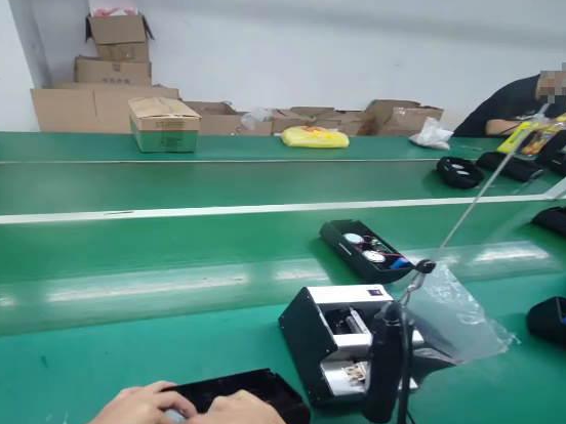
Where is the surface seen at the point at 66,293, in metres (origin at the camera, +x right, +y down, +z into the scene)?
(-0.399, 0.195, 0.505)

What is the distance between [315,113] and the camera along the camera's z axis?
149.61 inches

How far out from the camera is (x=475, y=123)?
2323 millimetres

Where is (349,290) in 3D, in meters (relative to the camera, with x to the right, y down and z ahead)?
(0.096, 0.154, 0.493)

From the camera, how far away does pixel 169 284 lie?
23.25 inches

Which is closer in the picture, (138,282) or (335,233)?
(138,282)

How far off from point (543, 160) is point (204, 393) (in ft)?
6.572

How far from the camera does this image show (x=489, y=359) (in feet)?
2.023

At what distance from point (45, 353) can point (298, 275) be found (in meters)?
0.523

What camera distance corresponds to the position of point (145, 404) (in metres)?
0.274

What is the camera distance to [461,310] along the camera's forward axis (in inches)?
18.01

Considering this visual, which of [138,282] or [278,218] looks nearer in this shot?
[138,282]

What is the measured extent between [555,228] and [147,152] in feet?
4.415

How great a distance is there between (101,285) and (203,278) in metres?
0.207

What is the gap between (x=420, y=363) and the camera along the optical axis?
53.7 cm

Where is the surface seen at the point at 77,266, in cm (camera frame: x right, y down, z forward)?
(-42.4, 14.2, 58.2)

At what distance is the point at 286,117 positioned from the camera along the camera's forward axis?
3.396m

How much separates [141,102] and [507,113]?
202.5cm

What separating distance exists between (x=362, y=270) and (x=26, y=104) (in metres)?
2.496

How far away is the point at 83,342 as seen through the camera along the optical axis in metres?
0.417
